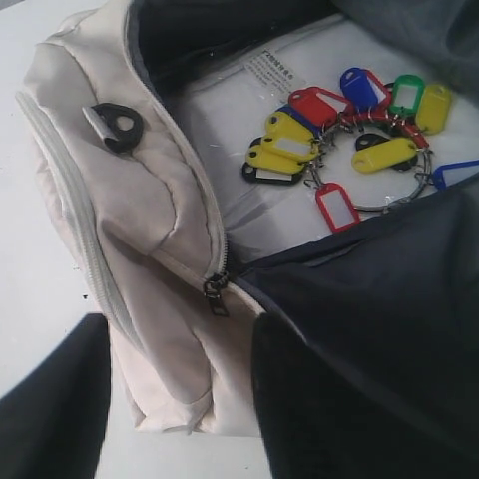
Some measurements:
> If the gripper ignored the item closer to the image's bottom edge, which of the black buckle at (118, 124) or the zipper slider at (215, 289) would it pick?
The black buckle.
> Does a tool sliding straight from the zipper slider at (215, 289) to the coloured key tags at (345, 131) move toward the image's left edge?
No.
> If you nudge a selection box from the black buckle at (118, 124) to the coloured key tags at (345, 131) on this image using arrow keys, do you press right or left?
Right.
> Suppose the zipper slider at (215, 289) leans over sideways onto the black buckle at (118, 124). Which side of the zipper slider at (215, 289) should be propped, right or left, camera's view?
Left.
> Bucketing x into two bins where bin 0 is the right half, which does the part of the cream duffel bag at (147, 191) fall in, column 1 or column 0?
Column 1.
